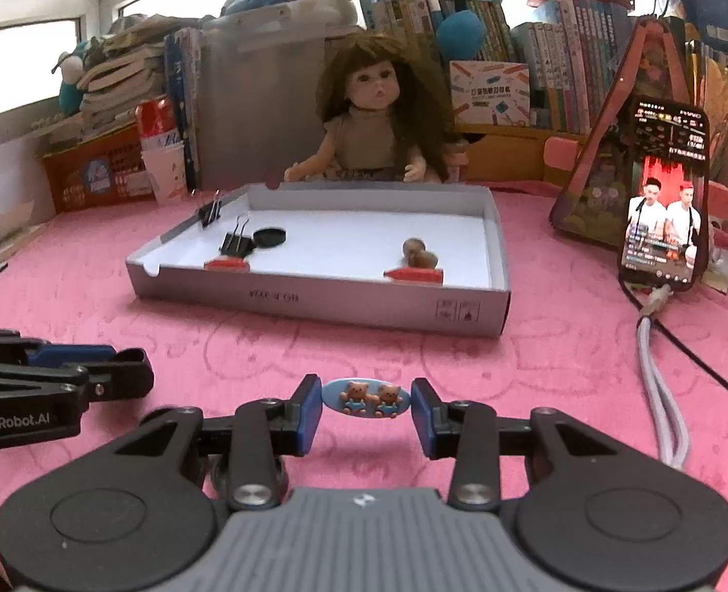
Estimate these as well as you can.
What's the camera's distance to the black disc at (x=269, y=236)?
1. 36.2 centimetres
2. 222.4 centimetres
3. 66.4 centimetres
4. 121.5 centimetres
-> 1
I'd like the distance from the camera to the shallow grey box lid at (x=319, y=310).
1. 13.2 centimetres
2. 87.2 centimetres
3. 46.5 centimetres
4. 24.8 centimetres
-> 4
Is the black binder clip at (x=237, y=243) nearer to the point the photo was taken from than the phone at (x=666, y=228)?
1. No
2. Yes
-> 1
